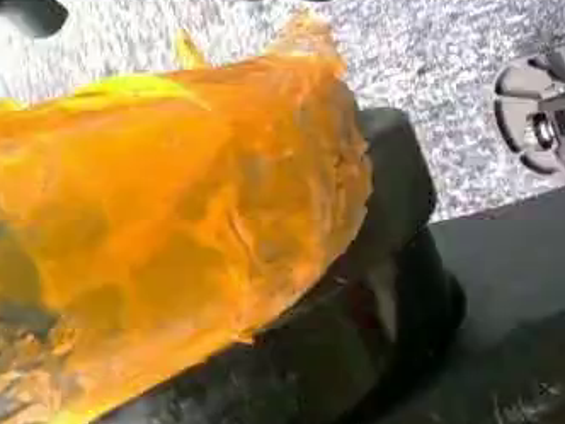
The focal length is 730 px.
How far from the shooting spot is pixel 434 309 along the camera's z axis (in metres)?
0.124

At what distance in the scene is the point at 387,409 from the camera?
107 millimetres

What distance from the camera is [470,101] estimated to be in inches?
23.73

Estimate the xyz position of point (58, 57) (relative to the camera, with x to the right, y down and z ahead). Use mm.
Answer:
(-278, -192, 864)

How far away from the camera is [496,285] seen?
5.48 inches

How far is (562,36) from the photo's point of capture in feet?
1.797

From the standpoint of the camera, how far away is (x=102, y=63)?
0.819m

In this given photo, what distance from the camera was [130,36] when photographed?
779mm

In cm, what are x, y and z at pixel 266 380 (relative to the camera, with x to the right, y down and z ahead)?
(-0.3, 2.2, 10.0)

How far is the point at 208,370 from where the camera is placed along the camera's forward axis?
9.7 cm

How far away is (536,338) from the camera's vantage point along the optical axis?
0.116m
